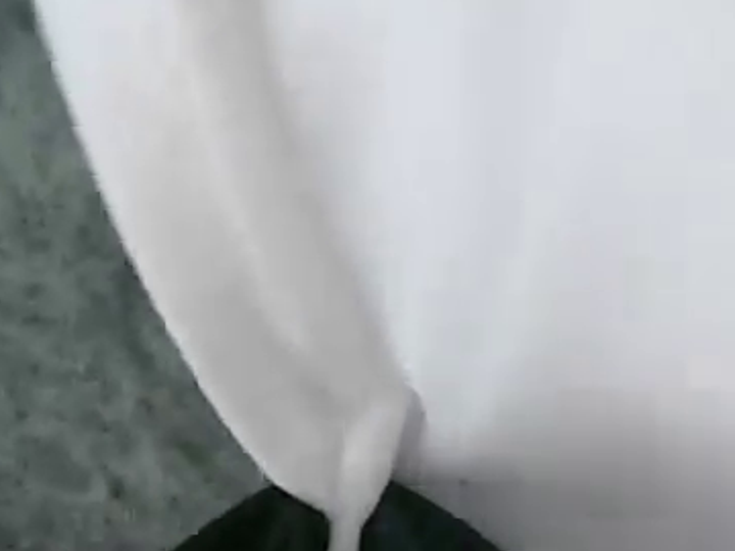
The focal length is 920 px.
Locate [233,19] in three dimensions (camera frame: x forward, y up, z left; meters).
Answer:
(0.111, 0.029, 0.015)

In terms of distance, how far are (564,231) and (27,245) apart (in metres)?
0.087

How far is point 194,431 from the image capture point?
0.159 metres

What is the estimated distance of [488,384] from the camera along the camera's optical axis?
124 millimetres

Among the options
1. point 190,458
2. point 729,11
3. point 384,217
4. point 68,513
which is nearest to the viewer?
point 729,11

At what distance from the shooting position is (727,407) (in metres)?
0.114

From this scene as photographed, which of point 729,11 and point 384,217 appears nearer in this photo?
point 729,11

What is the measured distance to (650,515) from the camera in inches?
4.98

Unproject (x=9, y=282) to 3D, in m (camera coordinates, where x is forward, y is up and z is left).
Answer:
(0.155, -0.001, 0.059)

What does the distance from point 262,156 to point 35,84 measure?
0.121 ft

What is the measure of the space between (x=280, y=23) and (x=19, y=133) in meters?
0.050

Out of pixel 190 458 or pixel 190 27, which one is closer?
pixel 190 27

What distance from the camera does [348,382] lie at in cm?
13.2

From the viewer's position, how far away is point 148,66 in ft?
0.383

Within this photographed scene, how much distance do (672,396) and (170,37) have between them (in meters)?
0.076

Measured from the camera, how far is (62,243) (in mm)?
147

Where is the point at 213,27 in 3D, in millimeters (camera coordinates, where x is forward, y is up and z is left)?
(112, 29, 18)

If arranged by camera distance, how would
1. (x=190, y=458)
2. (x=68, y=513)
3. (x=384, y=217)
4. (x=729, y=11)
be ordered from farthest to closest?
(x=68, y=513) > (x=190, y=458) > (x=384, y=217) > (x=729, y=11)

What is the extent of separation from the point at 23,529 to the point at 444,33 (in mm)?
140

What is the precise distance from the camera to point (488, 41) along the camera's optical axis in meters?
0.108

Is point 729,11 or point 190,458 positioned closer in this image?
point 729,11

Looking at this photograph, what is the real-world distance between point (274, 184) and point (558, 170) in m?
0.037

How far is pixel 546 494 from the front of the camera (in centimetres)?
13.1
